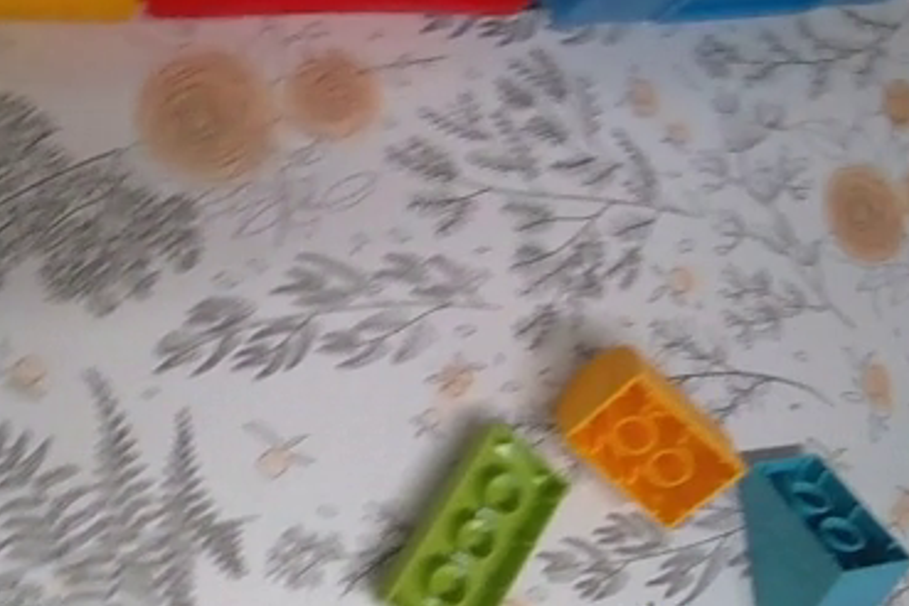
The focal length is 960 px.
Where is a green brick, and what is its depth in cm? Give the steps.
Location: (474, 540)
Edges: (424, 506), (524, 565)
Apparent span = sqrt((524 - 424)^2 + (565 - 506)^2) = 116 px
Physical span: about 3.6 cm
Distance = focal length * physical span / apparent span = 960 * 3.6 / 116 = 29.8 cm
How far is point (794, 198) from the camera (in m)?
0.362
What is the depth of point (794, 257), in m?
0.356
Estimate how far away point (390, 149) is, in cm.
30.8
